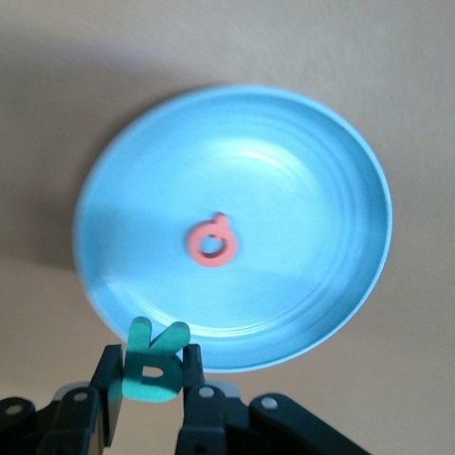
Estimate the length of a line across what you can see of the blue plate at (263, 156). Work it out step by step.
Actual size: about 19.4 cm
Edge pixels: (92, 172), (376, 279)
Apparent size = sqrt((376 - 92)^2 + (279 - 172)^2) = 303 px
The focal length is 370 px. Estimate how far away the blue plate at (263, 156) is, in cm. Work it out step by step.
Depth = focal length * actual size / apparent size = 370 * 19.4 / 303 = 23.7 cm
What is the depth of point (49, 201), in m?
0.24
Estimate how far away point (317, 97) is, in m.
0.22
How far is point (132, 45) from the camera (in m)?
0.20
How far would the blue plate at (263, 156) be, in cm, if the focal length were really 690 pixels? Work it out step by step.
Depth = focal length * actual size / apparent size = 690 * 19.4 / 303 = 44.2 cm
